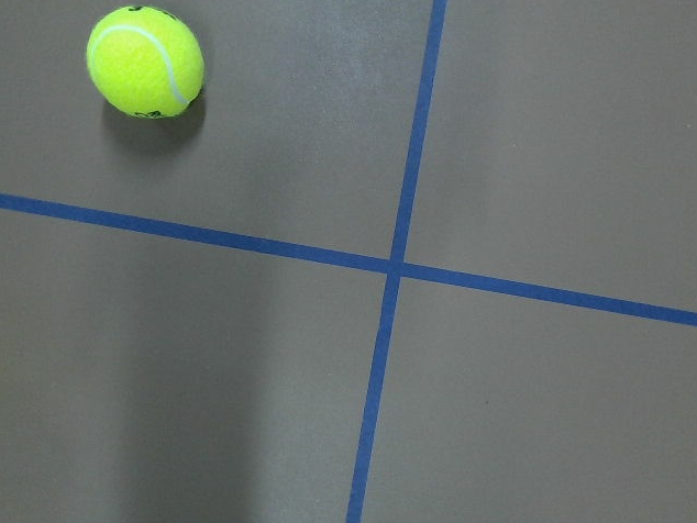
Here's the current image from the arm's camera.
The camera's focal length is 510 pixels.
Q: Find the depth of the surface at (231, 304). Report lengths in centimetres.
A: Approximately 35.8 cm.
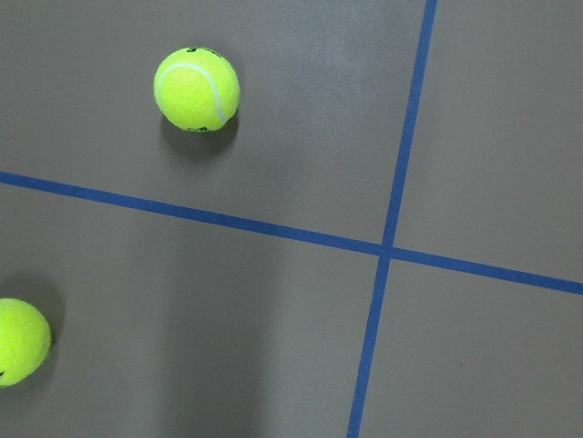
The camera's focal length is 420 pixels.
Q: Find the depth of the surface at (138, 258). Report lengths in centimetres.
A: Approximately 37.7 cm.
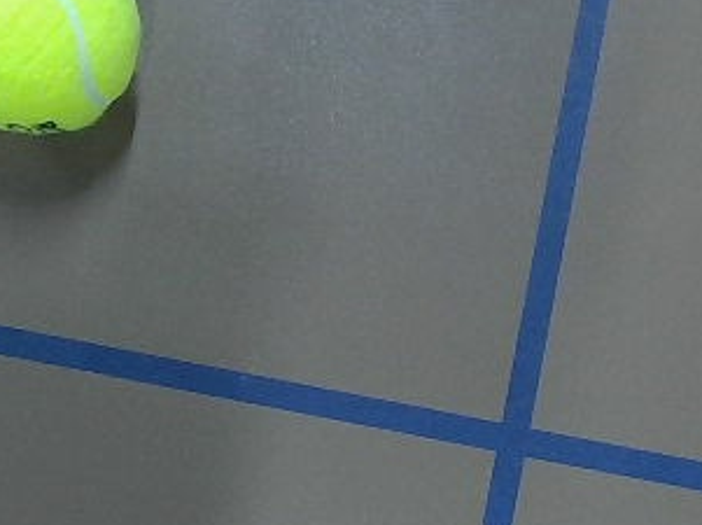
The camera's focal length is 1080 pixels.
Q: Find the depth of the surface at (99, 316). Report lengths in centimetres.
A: Approximately 37.4 cm.
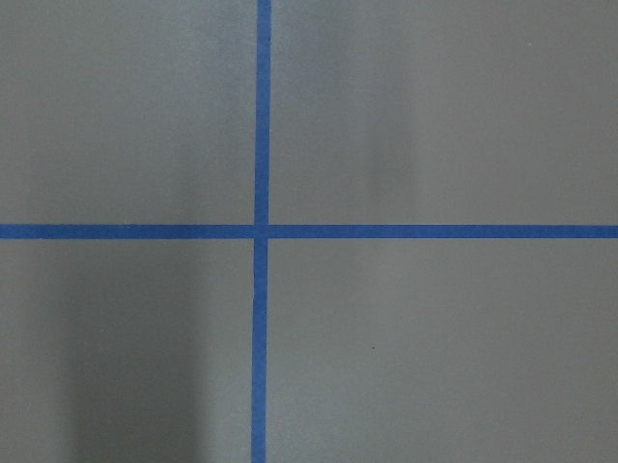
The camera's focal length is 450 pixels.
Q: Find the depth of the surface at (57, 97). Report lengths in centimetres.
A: Approximately 30.7 cm.
